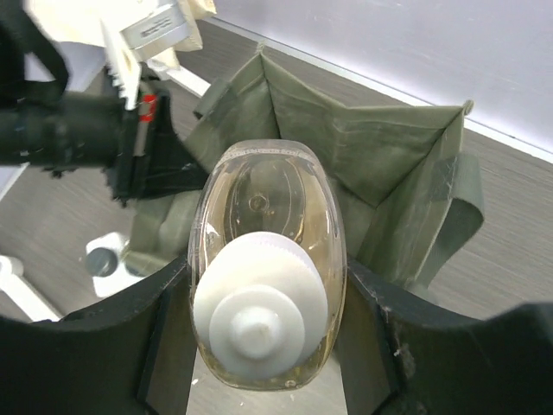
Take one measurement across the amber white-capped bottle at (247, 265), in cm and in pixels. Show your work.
True size ≈ 5.0 cm
Edges: (190, 265), (346, 265)
Size in pixels = 346 − 190 = 156 px
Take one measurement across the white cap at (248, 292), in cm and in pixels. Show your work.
True size ≈ 3.2 cm
Edges: (217, 257), (307, 357)
Size in pixels = √((307 − 217)² + (357 − 257)²) = 135 px
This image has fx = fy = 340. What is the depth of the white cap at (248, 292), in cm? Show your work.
Depth = focal length × true size ÷ size in pixels = 340 × 3.2 ÷ 135 = 8.1 cm
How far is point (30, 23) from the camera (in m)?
0.180
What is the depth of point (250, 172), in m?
0.104
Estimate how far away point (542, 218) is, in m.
0.526
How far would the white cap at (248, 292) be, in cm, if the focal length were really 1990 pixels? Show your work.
Depth = focal length × true size ÷ size in pixels = 1990 × 3.2 ÷ 135 = 47.2 cm
